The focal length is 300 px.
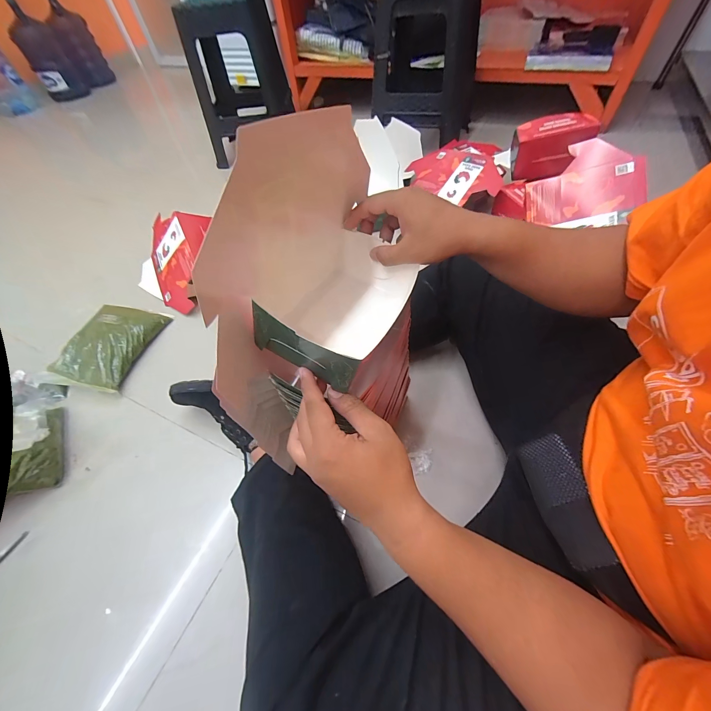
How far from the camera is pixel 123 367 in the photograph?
0.677 metres

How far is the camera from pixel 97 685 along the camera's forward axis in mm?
406

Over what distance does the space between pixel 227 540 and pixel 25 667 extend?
31.2cm

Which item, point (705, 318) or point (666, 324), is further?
point (666, 324)

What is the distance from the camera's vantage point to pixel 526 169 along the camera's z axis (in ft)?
2.618

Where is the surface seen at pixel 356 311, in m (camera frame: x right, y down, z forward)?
(0.001, -0.062, 0.421)

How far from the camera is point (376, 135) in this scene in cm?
97.9

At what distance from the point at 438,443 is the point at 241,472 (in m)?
0.357

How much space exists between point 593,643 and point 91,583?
2.226ft

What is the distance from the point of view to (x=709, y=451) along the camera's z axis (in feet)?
0.583

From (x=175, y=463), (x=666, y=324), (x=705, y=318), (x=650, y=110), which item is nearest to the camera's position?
(x=705, y=318)

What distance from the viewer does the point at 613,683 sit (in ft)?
0.653

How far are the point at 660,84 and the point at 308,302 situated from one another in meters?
2.129

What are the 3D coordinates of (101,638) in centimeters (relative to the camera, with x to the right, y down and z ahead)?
(-37.5, 41.7, 44.1)

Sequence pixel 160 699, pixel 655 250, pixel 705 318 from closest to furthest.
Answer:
pixel 705 318 < pixel 655 250 < pixel 160 699

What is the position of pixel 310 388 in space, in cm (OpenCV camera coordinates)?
(-4.1, 3.0, 27.4)

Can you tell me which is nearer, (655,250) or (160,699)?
(655,250)

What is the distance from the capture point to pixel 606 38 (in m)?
1.098

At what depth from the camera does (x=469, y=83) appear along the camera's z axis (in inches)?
44.79

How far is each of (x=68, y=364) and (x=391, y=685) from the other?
32.94 inches

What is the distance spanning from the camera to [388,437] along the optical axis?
263 mm

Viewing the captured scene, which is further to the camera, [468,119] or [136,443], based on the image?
[468,119]

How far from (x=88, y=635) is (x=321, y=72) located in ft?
6.801
